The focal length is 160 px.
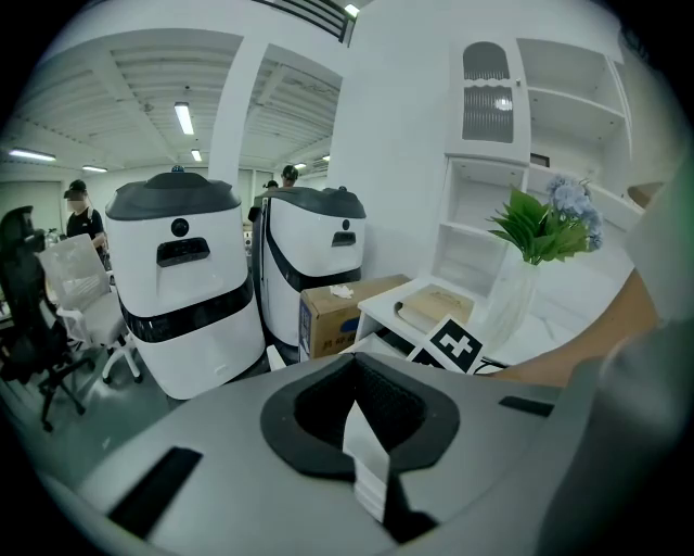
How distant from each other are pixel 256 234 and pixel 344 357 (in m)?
0.987

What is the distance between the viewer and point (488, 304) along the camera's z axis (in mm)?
476

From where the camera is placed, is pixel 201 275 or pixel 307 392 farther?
pixel 201 275

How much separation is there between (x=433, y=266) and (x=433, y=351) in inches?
23.74

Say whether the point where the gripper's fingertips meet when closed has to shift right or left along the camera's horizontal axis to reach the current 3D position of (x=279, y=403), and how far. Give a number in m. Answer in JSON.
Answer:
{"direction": "left", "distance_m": 0.037}

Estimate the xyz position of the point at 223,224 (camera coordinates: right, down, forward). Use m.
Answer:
(-0.419, -0.173, 0.458)

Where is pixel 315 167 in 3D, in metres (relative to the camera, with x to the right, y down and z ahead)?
(-0.998, -3.147, 4.217)

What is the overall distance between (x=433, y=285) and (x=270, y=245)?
0.729 meters

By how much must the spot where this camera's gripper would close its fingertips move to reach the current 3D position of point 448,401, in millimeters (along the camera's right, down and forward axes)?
(33, -2, -58)

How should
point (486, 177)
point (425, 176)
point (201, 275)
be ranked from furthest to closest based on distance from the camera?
point (425, 176) > point (486, 177) > point (201, 275)

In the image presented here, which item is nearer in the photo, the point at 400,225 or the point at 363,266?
the point at 400,225

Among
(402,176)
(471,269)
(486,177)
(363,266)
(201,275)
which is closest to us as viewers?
(201,275)

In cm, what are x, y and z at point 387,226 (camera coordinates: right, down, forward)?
(24.4, -31.7, 100.9)

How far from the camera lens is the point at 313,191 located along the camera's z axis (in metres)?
0.676

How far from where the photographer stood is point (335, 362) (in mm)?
93

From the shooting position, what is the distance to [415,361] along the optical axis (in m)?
0.164

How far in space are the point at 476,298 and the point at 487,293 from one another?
18.1 cm

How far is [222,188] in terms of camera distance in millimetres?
444

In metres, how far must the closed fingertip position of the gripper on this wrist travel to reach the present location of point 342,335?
0.515

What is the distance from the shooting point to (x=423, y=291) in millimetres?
444

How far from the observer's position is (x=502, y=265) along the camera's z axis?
427 millimetres

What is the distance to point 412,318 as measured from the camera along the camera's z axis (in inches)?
14.11

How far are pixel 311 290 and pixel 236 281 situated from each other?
294 mm

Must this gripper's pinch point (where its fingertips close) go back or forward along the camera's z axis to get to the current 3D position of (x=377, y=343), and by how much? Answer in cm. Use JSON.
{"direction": "forward", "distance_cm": 36.3}

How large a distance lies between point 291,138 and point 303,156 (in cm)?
82.4

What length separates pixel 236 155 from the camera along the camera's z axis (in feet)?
2.738
